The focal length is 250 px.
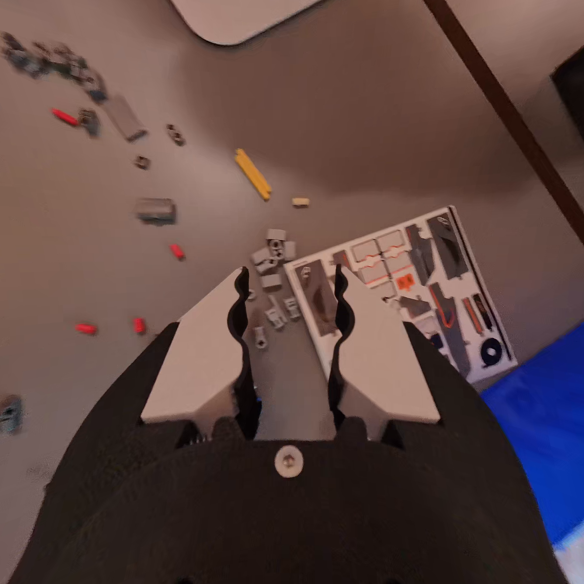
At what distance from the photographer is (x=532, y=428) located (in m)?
0.151

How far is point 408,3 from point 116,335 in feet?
1.229

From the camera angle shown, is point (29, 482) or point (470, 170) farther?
point (470, 170)

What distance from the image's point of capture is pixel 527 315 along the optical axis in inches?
8.66

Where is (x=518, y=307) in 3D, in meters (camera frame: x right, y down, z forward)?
(0.202, 0.014, 0.219)

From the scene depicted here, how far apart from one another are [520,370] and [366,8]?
1.120 ft

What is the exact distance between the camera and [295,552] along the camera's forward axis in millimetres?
39

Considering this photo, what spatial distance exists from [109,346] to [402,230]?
245 millimetres

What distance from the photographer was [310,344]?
19.4 cm

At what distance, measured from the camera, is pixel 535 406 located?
16.6 cm

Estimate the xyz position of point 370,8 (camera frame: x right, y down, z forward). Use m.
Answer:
(0.069, -0.251, 0.216)

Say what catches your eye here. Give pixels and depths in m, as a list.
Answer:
- tan pin (300, 201): 0.195 m
- blue bin (537, 426): 0.151 m
- yellow axle (252, 173): 0.191 m
- sticker sheet (411, 290): 0.205 m

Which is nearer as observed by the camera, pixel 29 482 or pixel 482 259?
pixel 29 482

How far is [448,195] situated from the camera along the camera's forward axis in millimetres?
216

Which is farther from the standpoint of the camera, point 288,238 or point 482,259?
point 482,259

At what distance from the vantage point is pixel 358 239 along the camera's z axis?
0.200m

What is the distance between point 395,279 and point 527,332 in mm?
134

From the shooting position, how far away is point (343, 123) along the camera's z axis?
0.682ft
